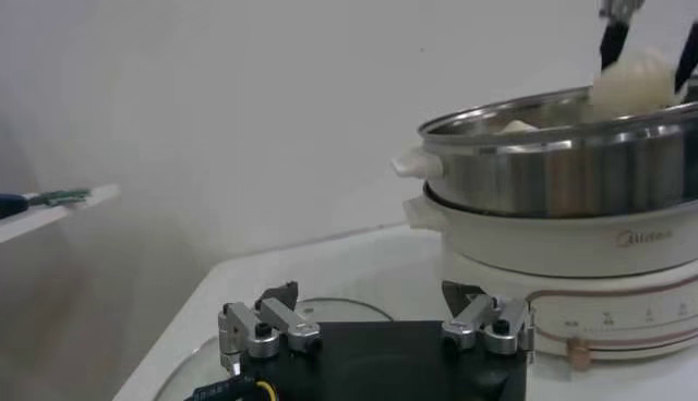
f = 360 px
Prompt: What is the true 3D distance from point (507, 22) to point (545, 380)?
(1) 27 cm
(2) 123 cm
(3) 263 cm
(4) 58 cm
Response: 4

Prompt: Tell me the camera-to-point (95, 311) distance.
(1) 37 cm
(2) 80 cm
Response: 2

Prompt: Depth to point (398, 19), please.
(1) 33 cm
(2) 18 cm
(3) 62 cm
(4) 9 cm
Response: 3

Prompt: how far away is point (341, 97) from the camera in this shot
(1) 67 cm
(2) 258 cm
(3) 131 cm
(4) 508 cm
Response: 1

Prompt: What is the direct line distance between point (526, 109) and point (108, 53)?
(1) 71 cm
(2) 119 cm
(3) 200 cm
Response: 1

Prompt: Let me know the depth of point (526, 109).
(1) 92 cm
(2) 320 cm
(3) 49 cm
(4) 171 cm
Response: 3

